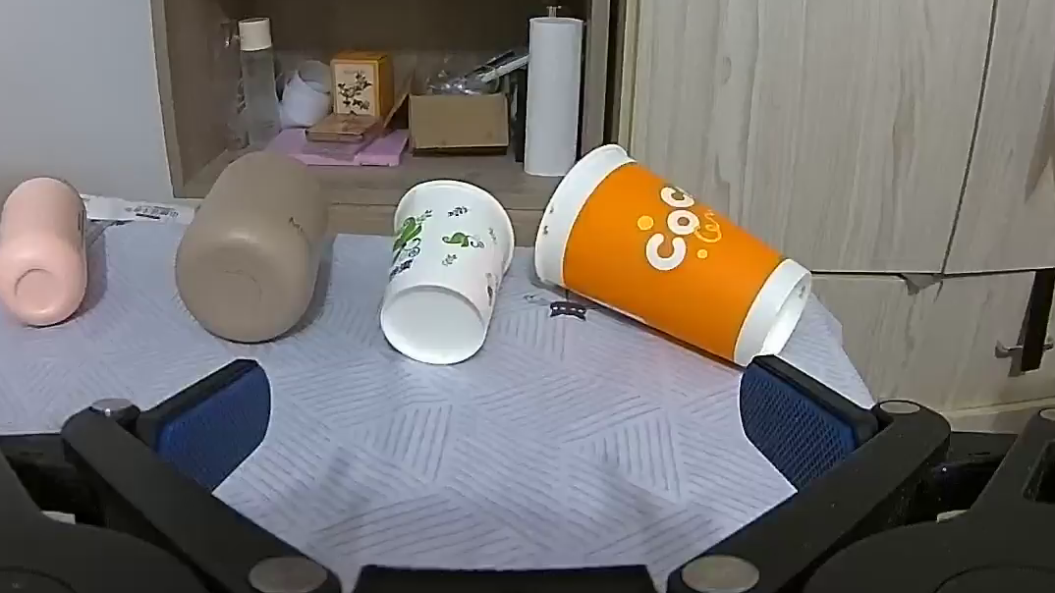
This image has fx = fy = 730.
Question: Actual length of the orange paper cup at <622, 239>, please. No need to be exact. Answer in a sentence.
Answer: The estimated length of the orange paper cup at <622, 239> is 144 mm.

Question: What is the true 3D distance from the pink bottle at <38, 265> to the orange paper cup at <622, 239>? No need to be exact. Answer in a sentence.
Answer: The distance separating the pink bottle at <38, 265> and the orange paper cup at <622, 239> is roughly 319 mm.

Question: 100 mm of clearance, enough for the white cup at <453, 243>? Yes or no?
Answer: yes

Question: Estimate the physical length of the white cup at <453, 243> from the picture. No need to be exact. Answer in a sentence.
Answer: The estimate for the length of the white cup at <453, 243> is 99 mm.

